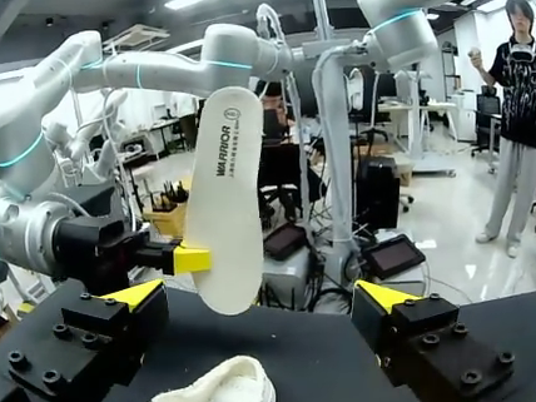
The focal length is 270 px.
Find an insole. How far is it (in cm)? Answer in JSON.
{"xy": [224, 226], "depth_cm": 27.0}
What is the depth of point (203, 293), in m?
0.275
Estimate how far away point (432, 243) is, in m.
1.593
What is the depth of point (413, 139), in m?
3.152
